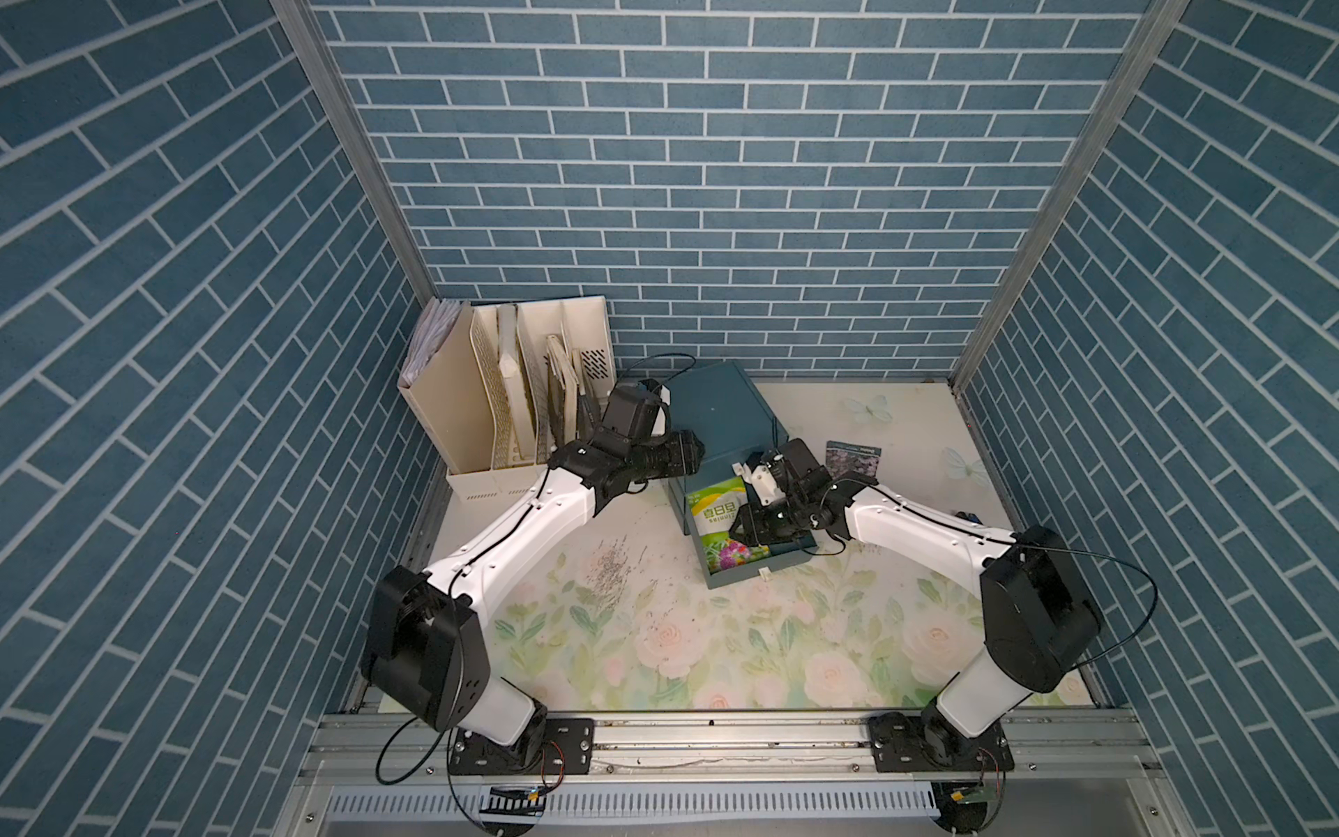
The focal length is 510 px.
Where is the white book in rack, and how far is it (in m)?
(510, 362), 0.889 m
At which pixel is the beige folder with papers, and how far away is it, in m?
(443, 371), 0.847 m
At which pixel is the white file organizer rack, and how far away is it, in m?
(552, 365), 0.971 m
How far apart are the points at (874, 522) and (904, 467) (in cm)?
52.8
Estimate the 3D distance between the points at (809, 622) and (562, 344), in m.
0.672
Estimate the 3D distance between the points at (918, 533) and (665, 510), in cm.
55.8
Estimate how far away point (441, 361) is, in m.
0.850
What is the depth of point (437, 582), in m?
0.444
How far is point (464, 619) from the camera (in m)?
0.420
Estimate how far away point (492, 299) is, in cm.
109.7
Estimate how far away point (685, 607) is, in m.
0.891
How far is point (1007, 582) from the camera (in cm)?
45.5
